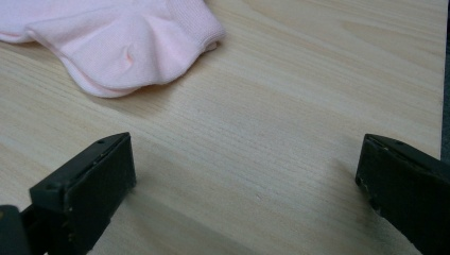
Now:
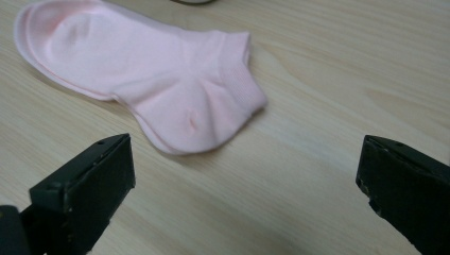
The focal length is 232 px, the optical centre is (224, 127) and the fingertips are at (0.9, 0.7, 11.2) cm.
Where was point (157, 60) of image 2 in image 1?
out of view
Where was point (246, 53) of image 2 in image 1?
out of view
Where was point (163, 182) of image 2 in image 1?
[93, 132]
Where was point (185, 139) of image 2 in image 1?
[118, 75]
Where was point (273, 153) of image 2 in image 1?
[234, 91]
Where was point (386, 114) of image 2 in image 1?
[367, 45]
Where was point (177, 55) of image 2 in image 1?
out of view
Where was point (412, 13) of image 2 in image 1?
out of view
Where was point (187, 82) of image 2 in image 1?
[127, 18]
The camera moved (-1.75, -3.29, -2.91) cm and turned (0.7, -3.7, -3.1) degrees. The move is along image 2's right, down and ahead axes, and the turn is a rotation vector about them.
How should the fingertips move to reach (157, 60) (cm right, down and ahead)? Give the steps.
Same point in image 1: out of view, so can't triangulate
Depth by eye: about 18.1 cm
Right of the camera = (x - centre x) * depth / focal length = (157 - 224) * 18.1 / 232 = -5.2 cm
Down from the camera = (y - centre y) * depth / focal length = (60 - 127) * 18.1 / 232 = -5.2 cm
Offset = (right, down, depth) - fingertips = (-5.2, -5.2, 18.1) - (0.9, 0.7, 11.2) = (-6.1, -5.9, 6.9) cm
If I closed now, would that point be between the fingertips? no
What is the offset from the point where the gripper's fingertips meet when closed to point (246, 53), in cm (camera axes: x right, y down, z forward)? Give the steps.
Same point in image 1: out of view, so can't triangulate
Depth by eye: about 18.2 cm
Right of the camera = (x - centre x) * depth / focal length = (246 - 224) * 18.2 / 232 = 1.7 cm
Down from the camera = (y - centre y) * depth / focal length = (53 - 127) * 18.2 / 232 = -5.8 cm
Offset = (right, down, depth) - fingertips = (1.7, -5.8, 18.2) - (0.9, 0.7, 11.2) = (0.8, -6.5, 7.0) cm
If I closed now, would that point be between the fingertips? no
